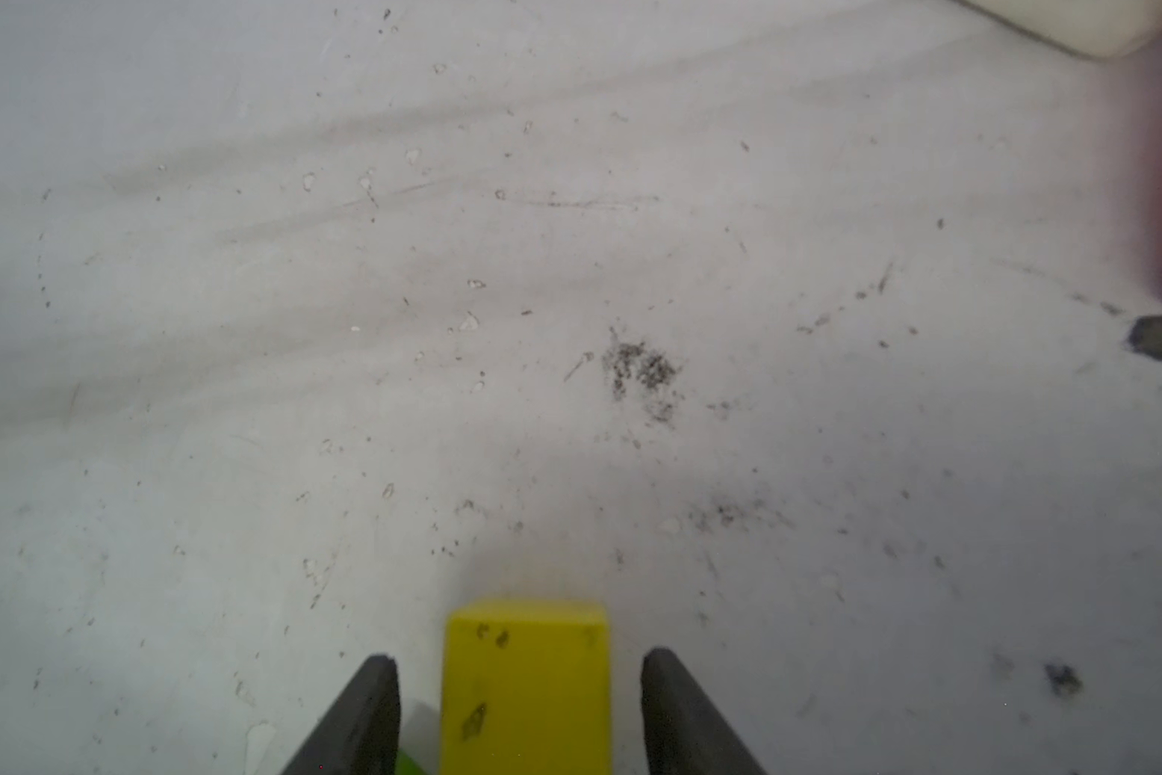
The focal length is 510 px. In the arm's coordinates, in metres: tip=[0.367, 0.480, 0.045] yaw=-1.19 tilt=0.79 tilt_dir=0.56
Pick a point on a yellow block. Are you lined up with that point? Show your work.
Yellow block: at (525, 770)
Spot straight below the gripper: (508, 677)
Gap right in the image ≈ 0.004 m
Gap up in the image ≈ -0.011 m
Image right, in the arm's axes = (cos(yaw), sin(yaw)) = (cos(-1.19), sin(-1.19)) = (0.372, -0.928)
Image up, in the arm's axes = (-sin(yaw), cos(yaw)) = (0.928, 0.372)
Move = gap right * image right + gap up * image up = 0.004 * (0.372, -0.928) + (-0.011) * (0.928, 0.372) = (-0.009, -0.008) m
Goal = tip + move = (0.367, 0.480) + (-0.009, -0.008) = (0.358, 0.472) m
Distance to move = sqrt((-0.009)^2 + (-0.008)^2) = 0.012 m
Lined up (within 0.02 m)? 0.012 < 0.02, so yes
